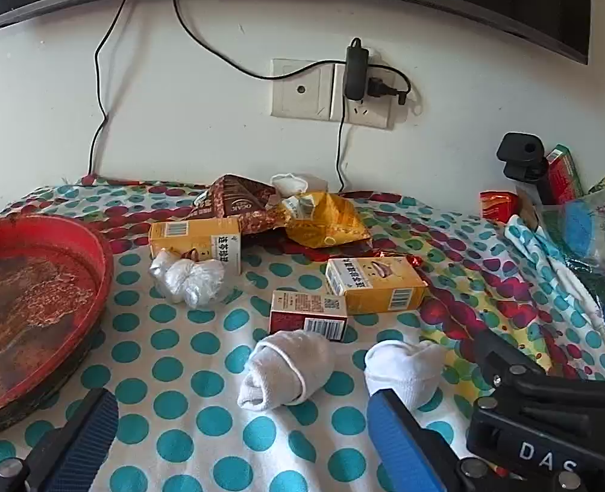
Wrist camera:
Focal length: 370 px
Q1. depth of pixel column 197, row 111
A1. approx. 0.499 meters

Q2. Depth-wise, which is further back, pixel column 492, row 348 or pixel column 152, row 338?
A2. pixel column 152, row 338

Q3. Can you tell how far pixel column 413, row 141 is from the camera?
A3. approx. 0.528 meters

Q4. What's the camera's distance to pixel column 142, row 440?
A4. approx. 0.195 meters

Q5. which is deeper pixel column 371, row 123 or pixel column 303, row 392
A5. pixel column 371, row 123

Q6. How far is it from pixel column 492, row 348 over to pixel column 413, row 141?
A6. approx. 0.439 meters

